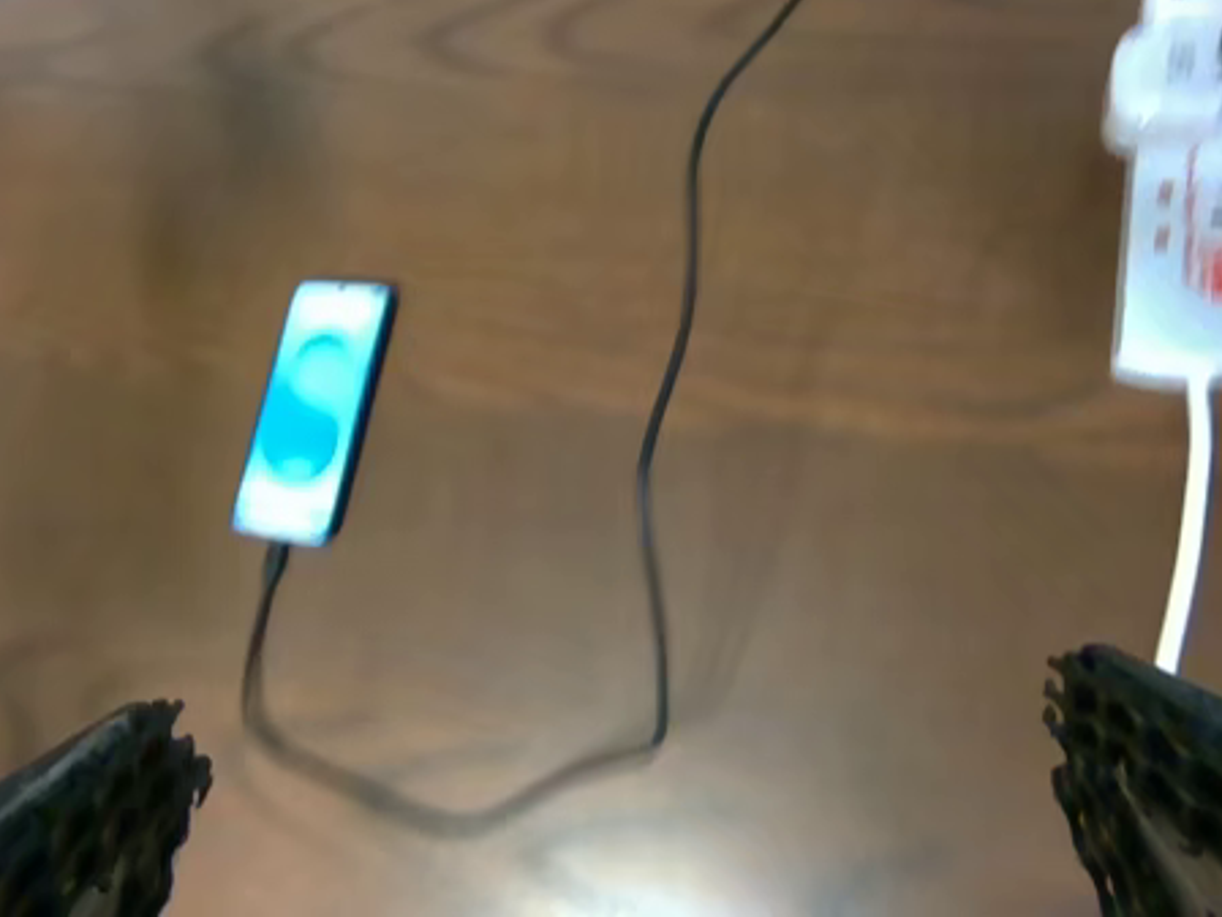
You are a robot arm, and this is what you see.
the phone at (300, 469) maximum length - 16.2 centimeters
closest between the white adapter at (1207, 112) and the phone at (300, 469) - The white adapter
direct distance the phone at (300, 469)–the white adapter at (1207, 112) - 48.3 centimeters
